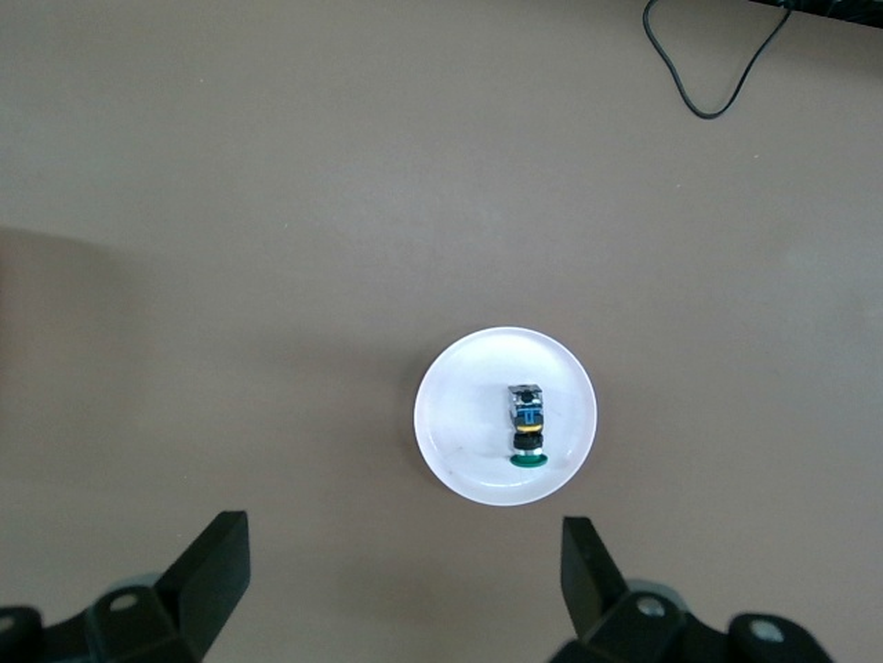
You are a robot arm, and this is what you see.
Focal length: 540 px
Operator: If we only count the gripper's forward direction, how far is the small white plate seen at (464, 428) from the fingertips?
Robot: about 38.7 centimeters
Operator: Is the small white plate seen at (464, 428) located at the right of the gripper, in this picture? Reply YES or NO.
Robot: YES
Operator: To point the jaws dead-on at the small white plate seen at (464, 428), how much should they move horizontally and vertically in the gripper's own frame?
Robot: right: 3.5 centimeters, down: 8.5 centimeters
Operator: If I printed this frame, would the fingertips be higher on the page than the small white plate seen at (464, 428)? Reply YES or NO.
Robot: NO
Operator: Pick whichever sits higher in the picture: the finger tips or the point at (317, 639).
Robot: the finger tips
